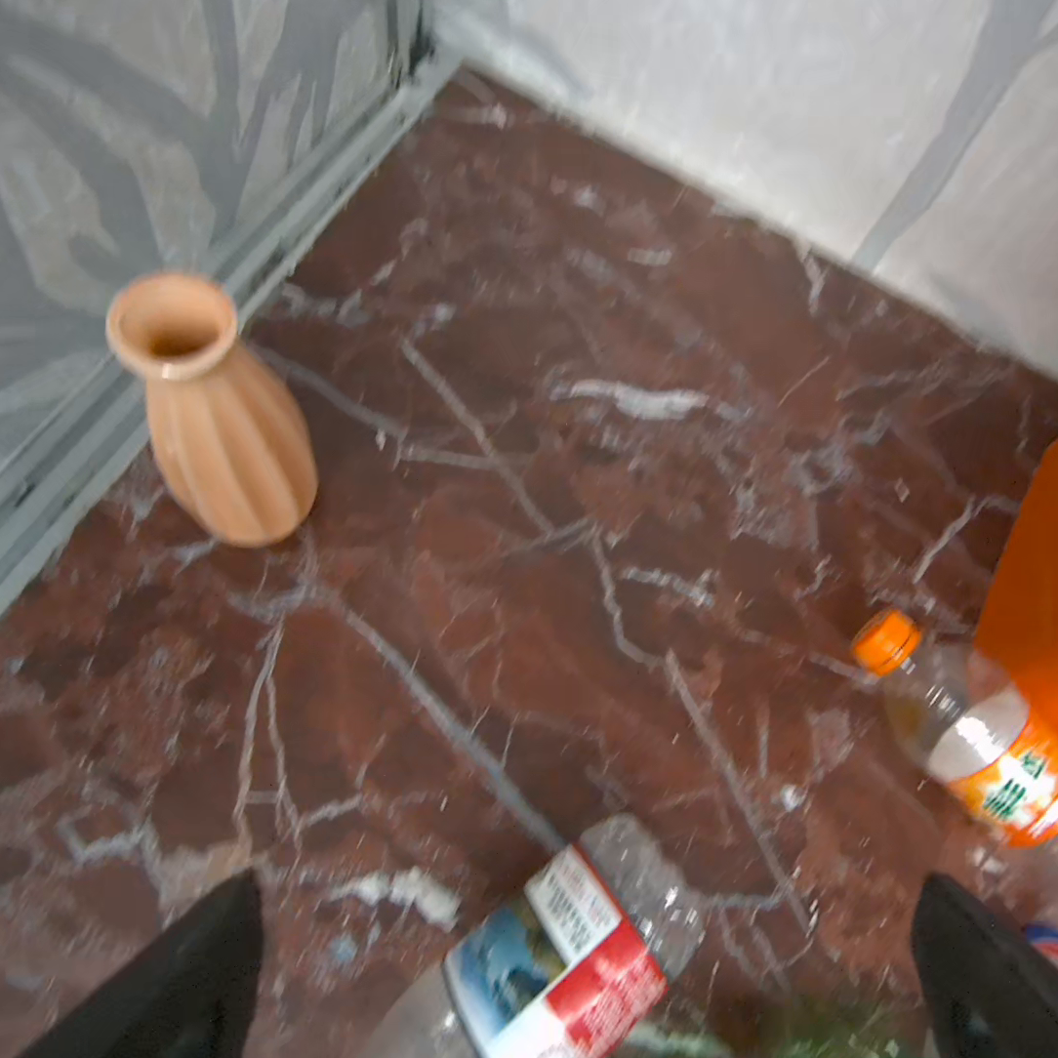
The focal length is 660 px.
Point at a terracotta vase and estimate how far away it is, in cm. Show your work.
Pixel: (220, 436)
Endpoints: (152, 275), (278, 542)
Size in the image = √((278 − 152)² + (542 − 275)²) = 295 px
Real size ≈ 11.9 cm
Depth = focal length × real size ÷ size in the image = 660 × 11.9 ÷ 295 = 26.6 cm
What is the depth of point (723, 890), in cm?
31.5
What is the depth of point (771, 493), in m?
0.40
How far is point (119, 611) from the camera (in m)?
0.30
